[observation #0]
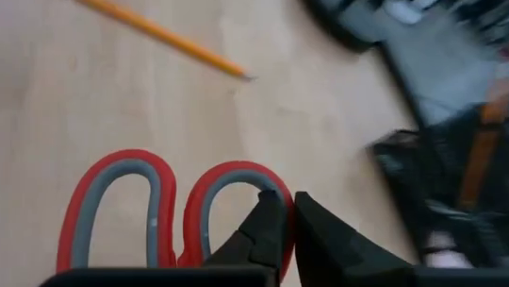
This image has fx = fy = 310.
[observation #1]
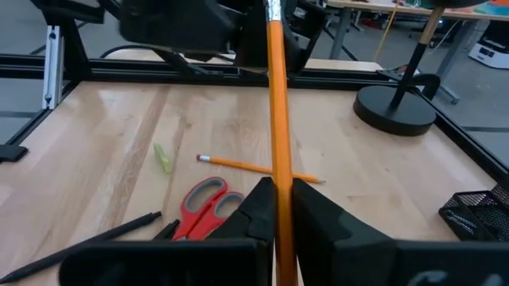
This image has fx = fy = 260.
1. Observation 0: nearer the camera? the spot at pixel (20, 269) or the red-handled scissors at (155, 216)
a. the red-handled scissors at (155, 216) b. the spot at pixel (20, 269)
a. the red-handled scissors at (155, 216)
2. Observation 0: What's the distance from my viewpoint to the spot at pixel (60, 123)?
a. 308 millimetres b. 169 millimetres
b. 169 millimetres
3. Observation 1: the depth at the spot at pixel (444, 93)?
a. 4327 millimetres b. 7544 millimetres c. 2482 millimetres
c. 2482 millimetres
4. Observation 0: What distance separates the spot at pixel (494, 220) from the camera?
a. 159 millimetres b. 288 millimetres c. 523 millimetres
b. 288 millimetres
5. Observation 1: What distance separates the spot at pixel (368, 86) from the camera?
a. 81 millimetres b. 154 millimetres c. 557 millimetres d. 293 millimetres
c. 557 millimetres
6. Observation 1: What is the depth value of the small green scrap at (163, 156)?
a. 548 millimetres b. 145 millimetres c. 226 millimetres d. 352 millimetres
d. 352 millimetres
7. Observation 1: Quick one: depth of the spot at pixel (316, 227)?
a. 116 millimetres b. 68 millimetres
b. 68 millimetres
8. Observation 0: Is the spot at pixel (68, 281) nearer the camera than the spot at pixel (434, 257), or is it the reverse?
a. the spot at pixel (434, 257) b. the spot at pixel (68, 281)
b. the spot at pixel (68, 281)
